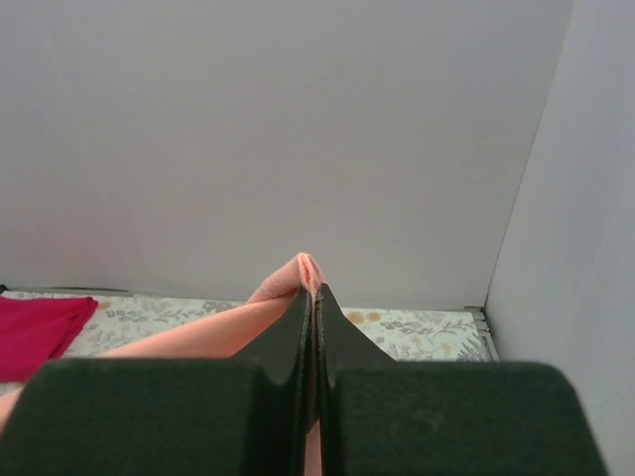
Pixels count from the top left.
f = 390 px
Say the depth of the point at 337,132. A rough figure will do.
~68 centimeters
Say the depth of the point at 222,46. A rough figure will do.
~62 centimeters
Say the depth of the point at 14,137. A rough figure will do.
~74 centimeters
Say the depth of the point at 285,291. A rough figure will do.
~15 centimeters
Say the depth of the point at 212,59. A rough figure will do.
~63 centimeters
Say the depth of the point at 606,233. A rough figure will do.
~47 centimeters
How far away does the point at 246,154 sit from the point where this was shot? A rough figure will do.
~72 centimeters
